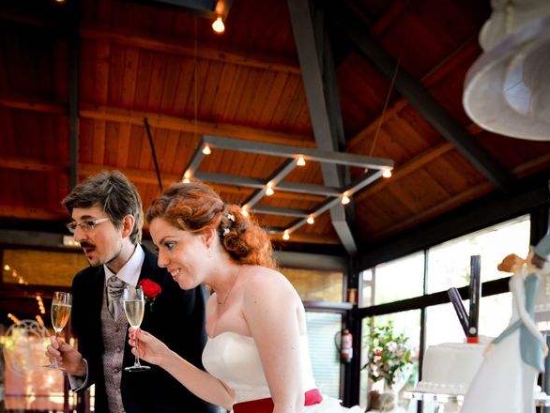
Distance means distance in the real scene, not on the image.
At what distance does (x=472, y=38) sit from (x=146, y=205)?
213 inches

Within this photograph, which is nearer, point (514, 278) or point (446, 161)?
point (514, 278)

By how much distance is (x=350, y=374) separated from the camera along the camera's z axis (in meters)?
10.8

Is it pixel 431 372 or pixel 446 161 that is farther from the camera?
pixel 446 161

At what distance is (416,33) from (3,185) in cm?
599

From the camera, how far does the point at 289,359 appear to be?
65.5 inches

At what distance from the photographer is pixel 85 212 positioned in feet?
7.77

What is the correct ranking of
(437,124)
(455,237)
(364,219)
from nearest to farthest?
(437,124) < (455,237) < (364,219)

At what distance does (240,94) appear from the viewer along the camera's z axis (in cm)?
844

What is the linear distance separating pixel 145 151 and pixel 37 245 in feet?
7.50

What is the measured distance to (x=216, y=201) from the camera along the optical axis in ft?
6.70

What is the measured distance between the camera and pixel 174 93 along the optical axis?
27.1 feet

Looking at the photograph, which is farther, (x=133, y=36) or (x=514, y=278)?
(x=133, y=36)

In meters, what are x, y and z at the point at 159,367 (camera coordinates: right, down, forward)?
(-0.40, 0.55, 2.32)

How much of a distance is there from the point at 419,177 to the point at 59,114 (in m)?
4.52

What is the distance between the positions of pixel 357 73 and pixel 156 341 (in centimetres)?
665

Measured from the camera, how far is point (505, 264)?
42.3 inches

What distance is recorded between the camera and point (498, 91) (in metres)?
0.93

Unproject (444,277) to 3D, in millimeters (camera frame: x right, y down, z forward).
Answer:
(2142, 896, 8603)

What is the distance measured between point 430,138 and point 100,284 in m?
6.03

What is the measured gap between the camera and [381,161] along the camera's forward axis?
19.5 ft

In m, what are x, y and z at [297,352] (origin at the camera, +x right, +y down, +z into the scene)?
(0.06, 0.36, 1.69)

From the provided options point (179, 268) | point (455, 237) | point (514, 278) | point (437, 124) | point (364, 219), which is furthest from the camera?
point (364, 219)
